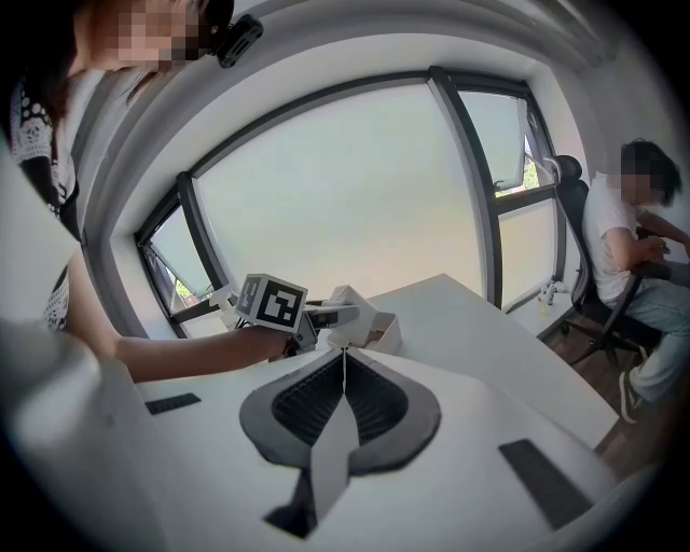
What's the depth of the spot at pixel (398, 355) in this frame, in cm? 30.5 centimeters
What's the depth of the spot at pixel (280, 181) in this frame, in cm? 78.7 centimeters
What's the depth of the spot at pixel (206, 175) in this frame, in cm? 77.3 centimeters
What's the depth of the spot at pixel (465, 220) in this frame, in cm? 79.2 centimeters
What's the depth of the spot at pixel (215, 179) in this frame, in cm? 78.3 centimeters
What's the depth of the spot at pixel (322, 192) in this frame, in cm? 79.7 centimeters
